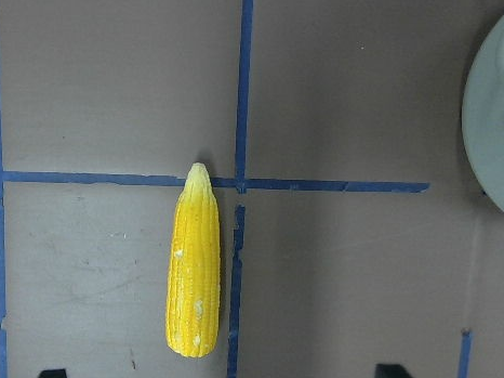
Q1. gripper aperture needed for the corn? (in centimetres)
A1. 4.8 cm

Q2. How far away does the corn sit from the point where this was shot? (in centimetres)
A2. 45.2 cm

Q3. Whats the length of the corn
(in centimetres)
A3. 18.0 cm

